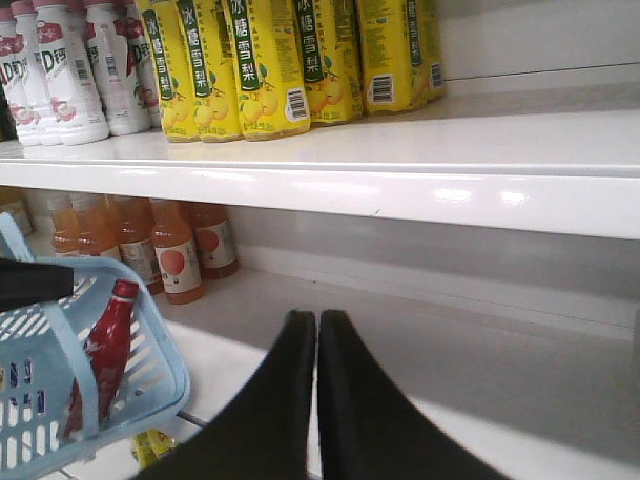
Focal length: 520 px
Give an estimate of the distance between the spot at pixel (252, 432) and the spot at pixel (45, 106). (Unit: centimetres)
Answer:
77.6 cm
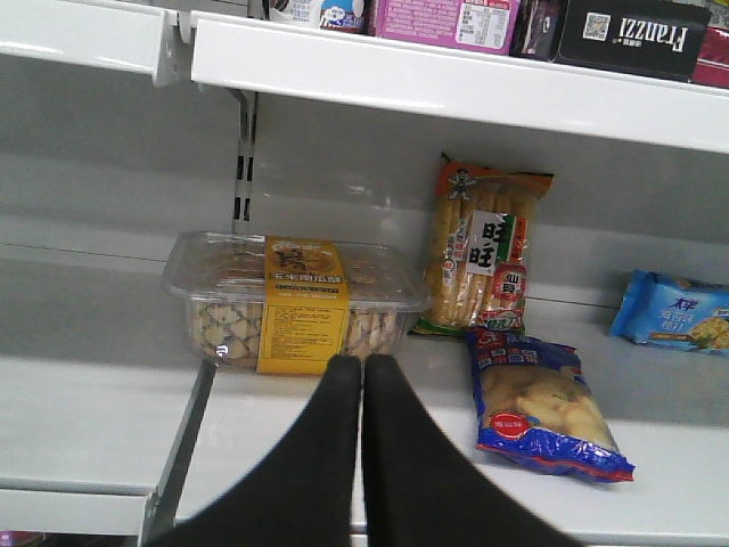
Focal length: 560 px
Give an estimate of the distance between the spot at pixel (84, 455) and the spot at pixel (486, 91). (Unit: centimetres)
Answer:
36.3 cm
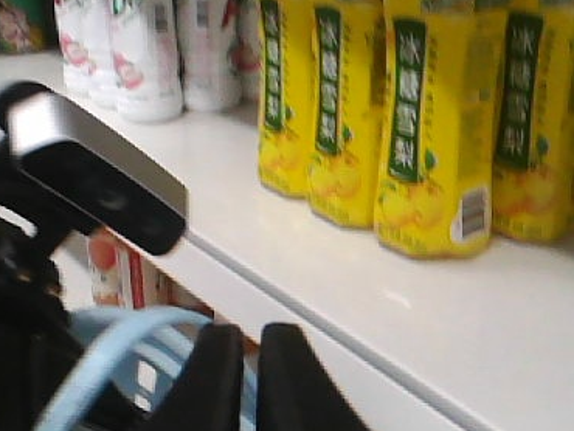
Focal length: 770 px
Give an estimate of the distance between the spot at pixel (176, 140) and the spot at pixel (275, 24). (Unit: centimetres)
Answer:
20.3 cm
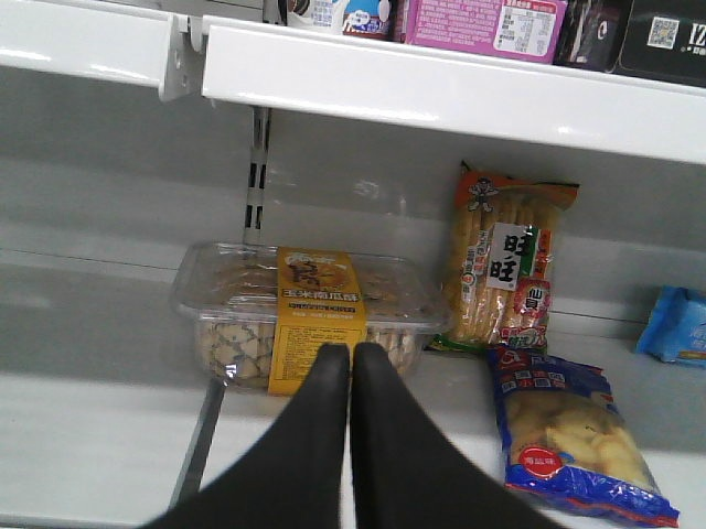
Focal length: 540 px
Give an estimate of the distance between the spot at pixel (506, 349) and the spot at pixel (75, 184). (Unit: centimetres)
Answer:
50.2 cm
